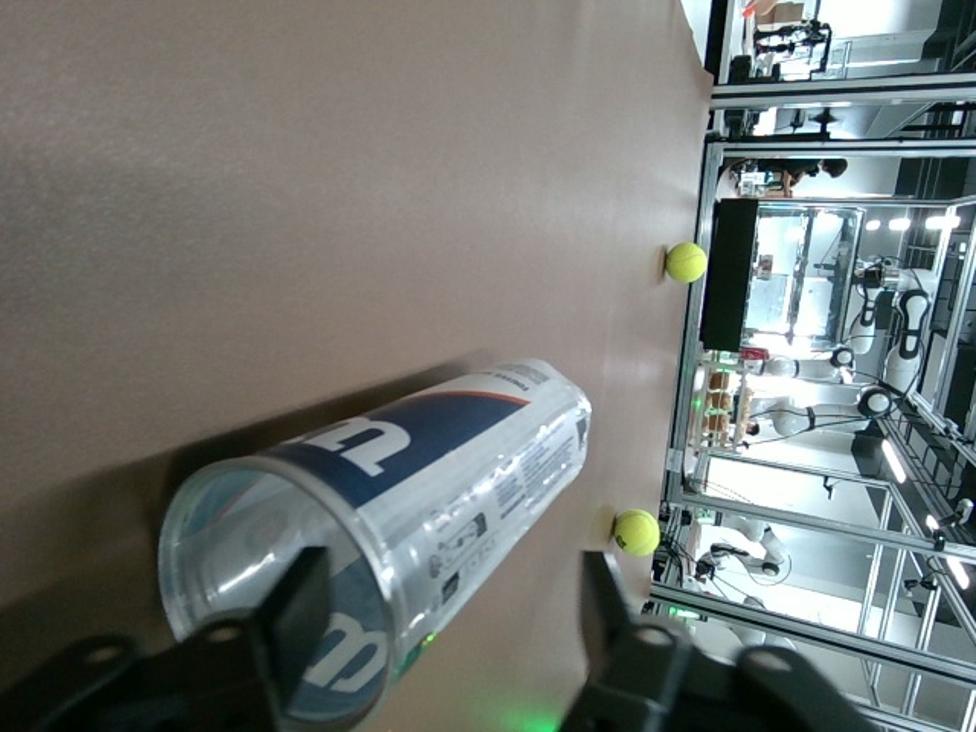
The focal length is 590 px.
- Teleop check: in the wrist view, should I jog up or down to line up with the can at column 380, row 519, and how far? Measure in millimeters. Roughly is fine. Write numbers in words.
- twenty-six millimetres up
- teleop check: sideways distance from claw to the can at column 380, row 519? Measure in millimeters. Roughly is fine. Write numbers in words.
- eighteen millimetres left
